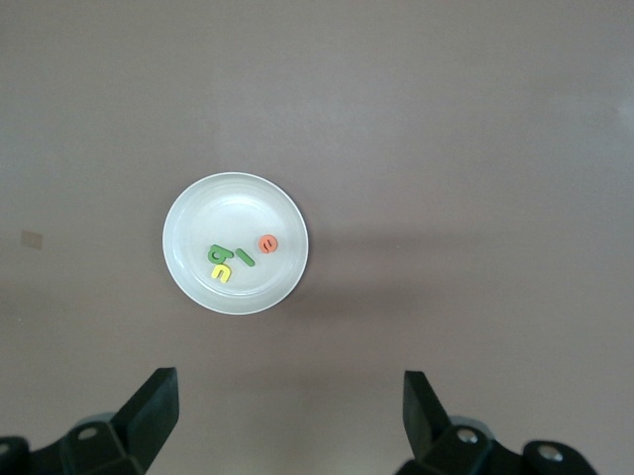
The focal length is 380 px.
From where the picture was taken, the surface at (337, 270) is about 0.550 metres away.
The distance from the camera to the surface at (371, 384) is 0.575 metres.
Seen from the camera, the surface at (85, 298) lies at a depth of 0.563 metres.
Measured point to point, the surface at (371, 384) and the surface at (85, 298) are 0.445 metres apart.
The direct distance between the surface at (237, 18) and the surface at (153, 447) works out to 0.518 metres.
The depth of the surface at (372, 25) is 0.496 metres.
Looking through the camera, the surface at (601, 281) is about 0.547 metres away.
